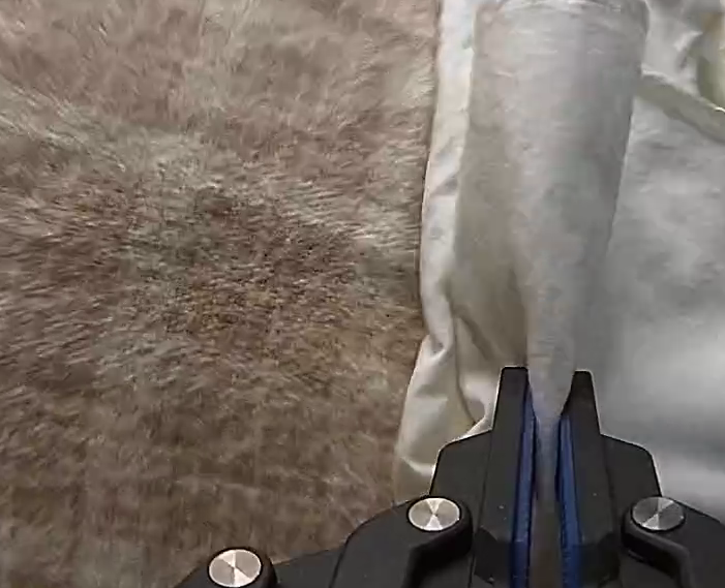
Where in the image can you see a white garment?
(622,113)

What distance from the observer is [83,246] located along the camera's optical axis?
0.116m

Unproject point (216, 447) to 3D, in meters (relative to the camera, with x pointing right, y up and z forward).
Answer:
(-0.030, -0.030, 0.120)

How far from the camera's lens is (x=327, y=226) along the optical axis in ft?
0.455

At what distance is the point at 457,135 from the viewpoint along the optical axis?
0.149m

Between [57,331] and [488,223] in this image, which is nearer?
[57,331]

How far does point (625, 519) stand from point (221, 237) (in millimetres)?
92

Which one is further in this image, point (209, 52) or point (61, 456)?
point (209, 52)

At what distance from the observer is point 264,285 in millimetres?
131

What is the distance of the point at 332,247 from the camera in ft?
0.454

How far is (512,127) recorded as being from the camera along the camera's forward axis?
12.3 cm

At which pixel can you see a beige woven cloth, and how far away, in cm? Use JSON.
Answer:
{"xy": [53, 154], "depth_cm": 11.5}

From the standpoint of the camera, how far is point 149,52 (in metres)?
0.127

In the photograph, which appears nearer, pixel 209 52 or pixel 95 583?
pixel 95 583

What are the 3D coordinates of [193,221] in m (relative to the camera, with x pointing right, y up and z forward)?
(-0.035, 0.014, 0.126)

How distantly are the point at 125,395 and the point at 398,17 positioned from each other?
0.377 ft

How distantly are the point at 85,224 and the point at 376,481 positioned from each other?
0.078 m

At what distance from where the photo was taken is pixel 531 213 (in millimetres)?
120

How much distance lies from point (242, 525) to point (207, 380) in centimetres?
2.9
